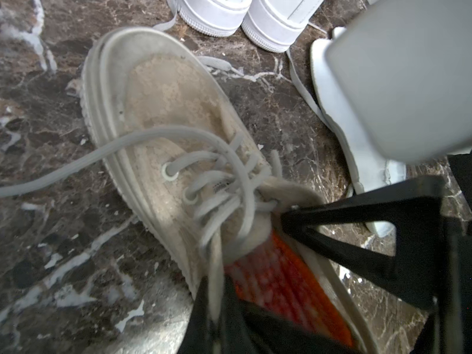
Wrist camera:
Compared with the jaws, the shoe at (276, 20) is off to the right.
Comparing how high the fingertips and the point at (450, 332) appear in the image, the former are higher.
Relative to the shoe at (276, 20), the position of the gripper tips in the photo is lower.
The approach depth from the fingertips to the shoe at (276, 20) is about 189 millimetres.
